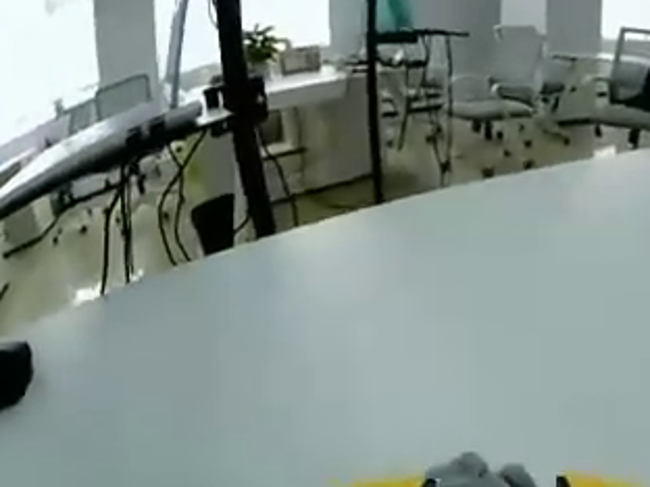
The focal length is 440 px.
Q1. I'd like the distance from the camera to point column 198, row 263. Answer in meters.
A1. 0.381 m

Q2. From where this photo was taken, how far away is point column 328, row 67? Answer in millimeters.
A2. 2670 mm

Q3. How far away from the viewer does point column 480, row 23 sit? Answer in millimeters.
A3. 4122 mm

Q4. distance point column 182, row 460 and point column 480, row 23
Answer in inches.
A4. 193.4 in

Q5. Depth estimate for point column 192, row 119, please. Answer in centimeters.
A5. 41.1 cm

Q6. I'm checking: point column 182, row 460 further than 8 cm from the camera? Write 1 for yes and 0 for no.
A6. 1

